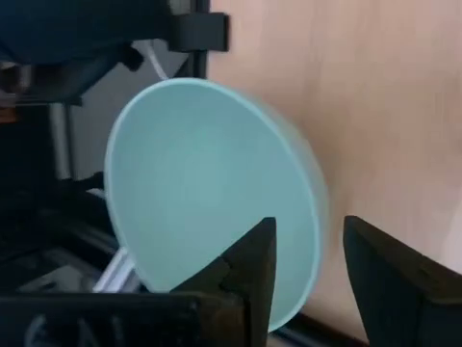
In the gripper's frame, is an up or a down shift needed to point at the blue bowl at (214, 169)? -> Go down.
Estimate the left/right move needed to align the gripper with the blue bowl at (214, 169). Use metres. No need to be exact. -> Estimate: 0.06 m to the left.
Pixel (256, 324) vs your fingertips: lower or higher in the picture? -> In the picture, pixel (256, 324) appears lower than the fingertips.
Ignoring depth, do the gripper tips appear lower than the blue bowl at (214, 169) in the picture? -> Yes.
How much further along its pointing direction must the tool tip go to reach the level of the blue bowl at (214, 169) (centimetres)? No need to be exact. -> Around 13 cm to go.
